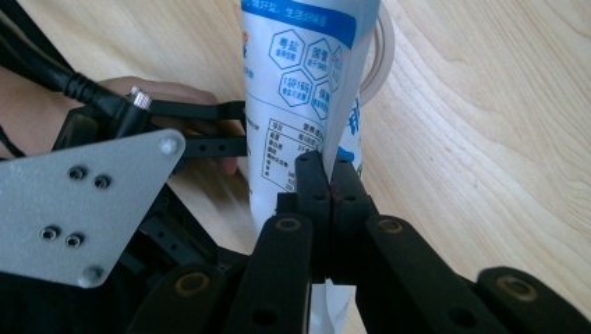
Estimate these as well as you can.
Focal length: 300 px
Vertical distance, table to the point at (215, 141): 9.9 cm
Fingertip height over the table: 15.0 cm
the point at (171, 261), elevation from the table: 9.4 cm
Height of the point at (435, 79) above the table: 0.0 cm
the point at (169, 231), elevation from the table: 10.3 cm
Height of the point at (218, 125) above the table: 8.6 cm
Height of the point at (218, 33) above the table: 0.0 cm
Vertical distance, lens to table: 26.0 cm
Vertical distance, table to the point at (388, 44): 9.1 cm
